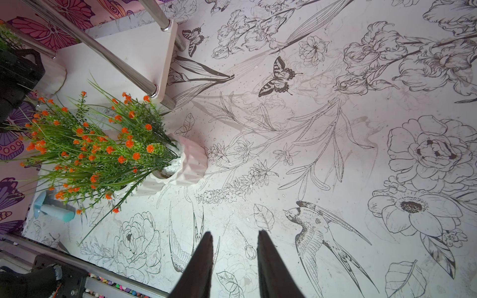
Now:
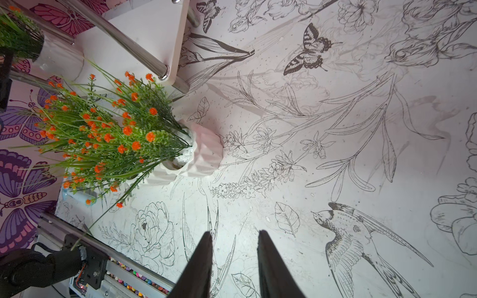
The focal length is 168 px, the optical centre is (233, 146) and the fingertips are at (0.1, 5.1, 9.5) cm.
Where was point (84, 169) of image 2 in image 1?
[76, 180]
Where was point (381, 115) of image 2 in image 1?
[332, 130]
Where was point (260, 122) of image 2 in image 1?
[240, 135]
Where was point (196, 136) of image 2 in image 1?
[185, 148]
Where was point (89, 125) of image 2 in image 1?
[84, 139]
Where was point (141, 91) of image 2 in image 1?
[137, 109]
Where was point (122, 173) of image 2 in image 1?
[116, 182]
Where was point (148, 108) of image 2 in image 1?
[143, 124]
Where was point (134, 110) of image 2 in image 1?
[129, 125]
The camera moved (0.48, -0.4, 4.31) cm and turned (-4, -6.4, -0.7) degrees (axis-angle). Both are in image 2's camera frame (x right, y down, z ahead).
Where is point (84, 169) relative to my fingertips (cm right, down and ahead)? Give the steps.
Match in image 1: (76, 180)
Lens distortion: small
With the camera's turn undone = (76, 180) rotated by (4, 6.4, 0.7) degrees = (109, 164)
Parallax in x = 109 − 84 = 25 px
Pixels from centre = 109 − 233 = -124 px
Depth = (focal length × move right − pixels from centre × move ahead) ÷ parallax = (168 × 0.48 − (-124) × 4.31) ÷ 25 = (80.64 − (-534.44)) ÷ 25 = 615.08 ÷ 25 = 24.6 cm
Right of the camera ≈ -22.0 cm
Down from the camera ≈ 3.3 cm
Offset = (right, down, depth) − fingertips = (-22.0, 3.3, 24.6) − (0.1, 5.1, 9.5) = (-22.1, -1.8, 15.1) cm
Between the fingers? no
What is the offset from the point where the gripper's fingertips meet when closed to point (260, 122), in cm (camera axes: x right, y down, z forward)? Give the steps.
Match in image 1: (240, 135)
Lens distortion: small
With the camera's turn undone = (240, 135) rotated by (4, 6.4, 0.7) degrees = (259, 123)
Parallax in x = 259 − 260 = -1 px, too small to triangulate
Depth by eye ≈ 29.6 cm
Right of the camera ≈ 4.7 cm
Down from the camera ≈ -4.0 cm
Offset = (right, down, depth) − fingertips = (4.7, -4.0, 29.6) − (0.1, 5.1, 9.5) = (4.6, -9.1, 20.1) cm
Between the fingers? no
